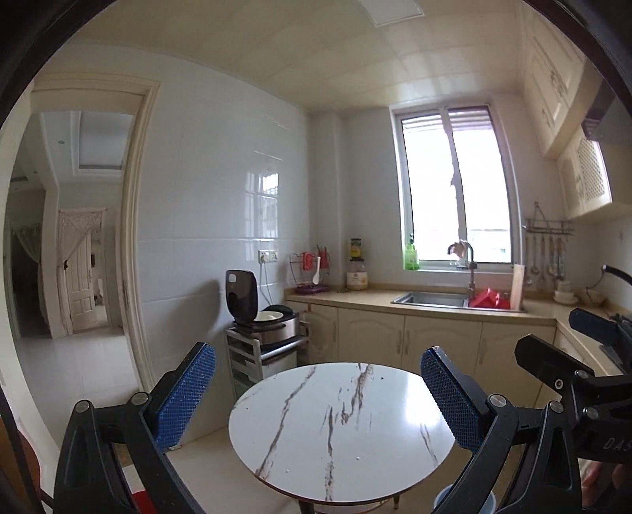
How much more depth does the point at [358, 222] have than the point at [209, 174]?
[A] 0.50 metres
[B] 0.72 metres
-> [B]
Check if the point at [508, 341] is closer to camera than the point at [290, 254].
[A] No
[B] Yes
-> [B]
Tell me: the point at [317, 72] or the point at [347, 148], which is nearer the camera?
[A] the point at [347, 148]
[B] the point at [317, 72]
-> [B]
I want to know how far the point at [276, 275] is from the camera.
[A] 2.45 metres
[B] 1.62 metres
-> [B]
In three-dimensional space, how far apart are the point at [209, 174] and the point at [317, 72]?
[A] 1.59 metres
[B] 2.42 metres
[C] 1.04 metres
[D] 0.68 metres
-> [C]
